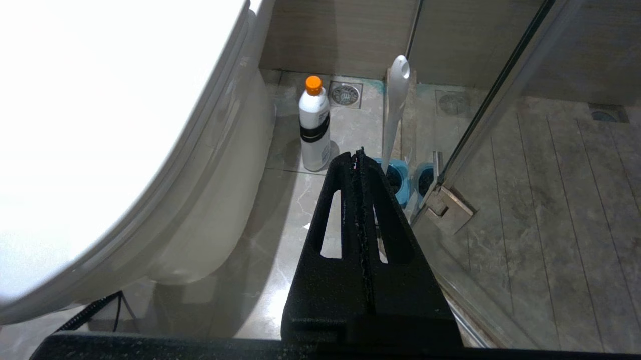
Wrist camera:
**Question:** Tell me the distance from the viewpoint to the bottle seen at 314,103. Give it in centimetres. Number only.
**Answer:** 64.3

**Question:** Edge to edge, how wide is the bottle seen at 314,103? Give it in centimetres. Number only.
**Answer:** 6.6

